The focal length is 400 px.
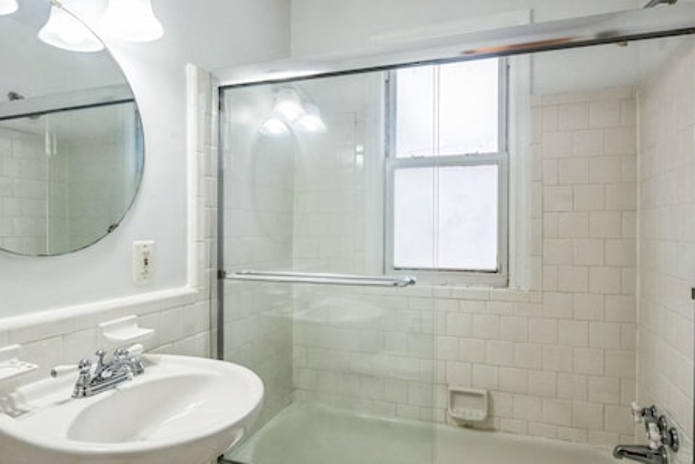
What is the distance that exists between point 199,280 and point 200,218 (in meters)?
0.23

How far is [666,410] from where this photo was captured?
1.46 metres

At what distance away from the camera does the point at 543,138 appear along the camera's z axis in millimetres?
1856

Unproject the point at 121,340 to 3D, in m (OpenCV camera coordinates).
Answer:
(-0.62, 0.30, 1.06)

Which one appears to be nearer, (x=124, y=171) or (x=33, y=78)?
(x=33, y=78)

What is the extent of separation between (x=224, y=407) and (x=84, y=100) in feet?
2.98

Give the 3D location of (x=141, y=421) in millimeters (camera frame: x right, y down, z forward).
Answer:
(-545, 497, 1021)

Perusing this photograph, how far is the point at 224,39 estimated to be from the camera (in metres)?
1.63

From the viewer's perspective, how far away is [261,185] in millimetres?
1682

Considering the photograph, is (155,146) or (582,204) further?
(582,204)

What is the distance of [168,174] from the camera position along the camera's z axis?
4.34ft

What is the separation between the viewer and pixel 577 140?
181 cm

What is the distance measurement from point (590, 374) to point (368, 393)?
3.25 feet

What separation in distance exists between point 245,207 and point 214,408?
82 centimetres

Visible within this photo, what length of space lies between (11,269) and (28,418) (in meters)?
0.33

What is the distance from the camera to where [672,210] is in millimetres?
1426

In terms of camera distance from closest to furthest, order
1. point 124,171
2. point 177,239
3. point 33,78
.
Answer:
point 33,78 < point 124,171 < point 177,239

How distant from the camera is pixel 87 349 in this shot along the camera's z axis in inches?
40.0

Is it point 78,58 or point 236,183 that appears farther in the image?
point 236,183

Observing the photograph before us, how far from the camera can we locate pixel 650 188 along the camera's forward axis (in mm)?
1621

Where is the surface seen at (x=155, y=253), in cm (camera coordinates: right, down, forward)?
(-63, 7, 127)

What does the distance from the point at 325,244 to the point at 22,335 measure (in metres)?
1.02

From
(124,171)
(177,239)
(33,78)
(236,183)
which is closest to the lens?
(33,78)
